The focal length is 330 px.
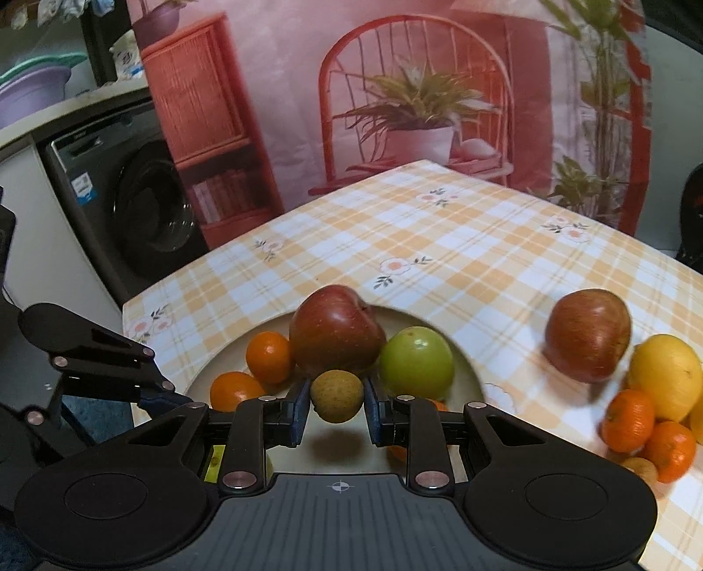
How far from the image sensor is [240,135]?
581 millimetres

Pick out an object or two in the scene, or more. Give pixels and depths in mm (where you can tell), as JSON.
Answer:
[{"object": "small brown round fruit", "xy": [337, 395], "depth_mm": 139}, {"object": "plate", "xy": [219, 365]}, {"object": "washing machine", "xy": [144, 207], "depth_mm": 946}]

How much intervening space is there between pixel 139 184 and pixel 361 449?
1069mm

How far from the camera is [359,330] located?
190 millimetres

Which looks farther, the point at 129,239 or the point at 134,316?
the point at 129,239

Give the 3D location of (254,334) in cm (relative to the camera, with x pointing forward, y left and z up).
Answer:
(24.8, 6.4, -2.1)

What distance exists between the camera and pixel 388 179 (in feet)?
1.741

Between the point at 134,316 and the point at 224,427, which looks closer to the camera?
the point at 224,427

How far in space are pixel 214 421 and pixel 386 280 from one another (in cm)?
24.6

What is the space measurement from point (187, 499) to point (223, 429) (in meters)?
0.043

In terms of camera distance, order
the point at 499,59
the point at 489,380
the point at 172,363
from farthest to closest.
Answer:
the point at 499,59 → the point at 172,363 → the point at 489,380

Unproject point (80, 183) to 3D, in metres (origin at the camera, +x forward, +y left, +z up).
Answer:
(0.651, 0.710, 0.343)

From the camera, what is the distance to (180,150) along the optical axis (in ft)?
1.926

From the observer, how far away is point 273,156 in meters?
0.617

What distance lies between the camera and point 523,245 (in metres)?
0.312

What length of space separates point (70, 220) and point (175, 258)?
0.413 metres

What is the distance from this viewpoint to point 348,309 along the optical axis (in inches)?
7.69

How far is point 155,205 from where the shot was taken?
100.5 cm
